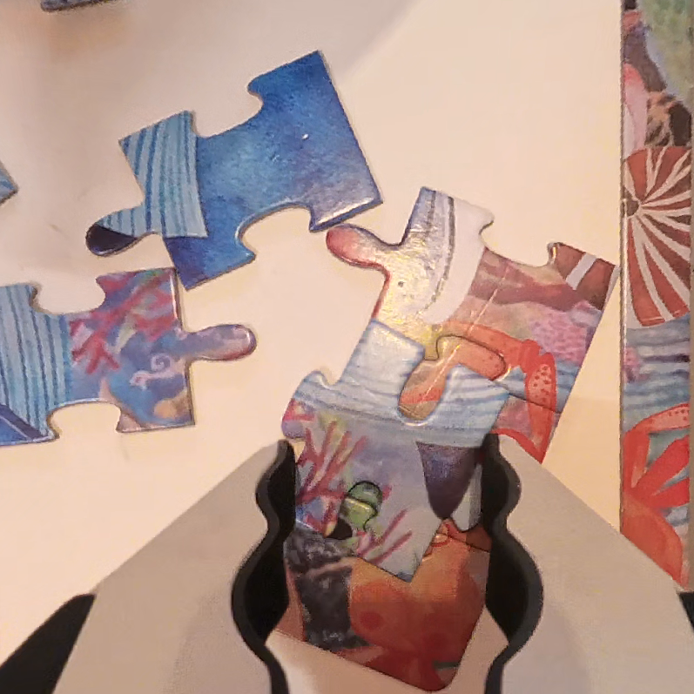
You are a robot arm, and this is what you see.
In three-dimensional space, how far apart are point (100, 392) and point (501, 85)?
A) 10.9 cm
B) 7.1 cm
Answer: A)
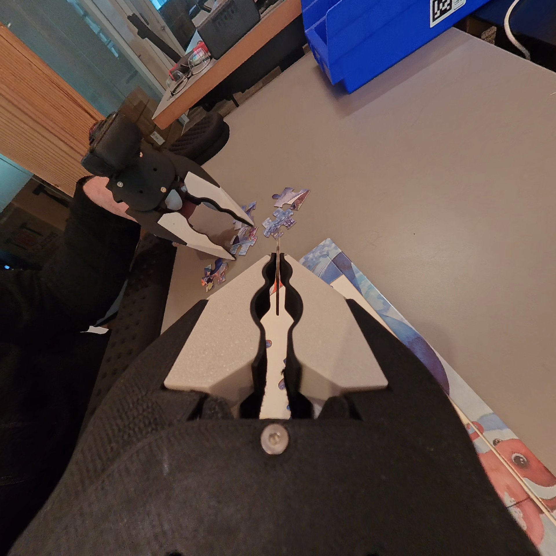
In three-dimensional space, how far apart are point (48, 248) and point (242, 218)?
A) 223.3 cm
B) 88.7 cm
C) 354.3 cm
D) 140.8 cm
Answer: C)
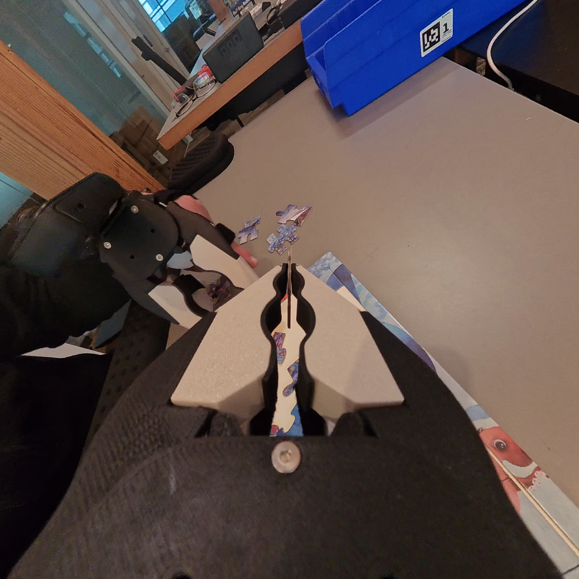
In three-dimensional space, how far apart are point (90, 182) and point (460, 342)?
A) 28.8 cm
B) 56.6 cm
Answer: A)
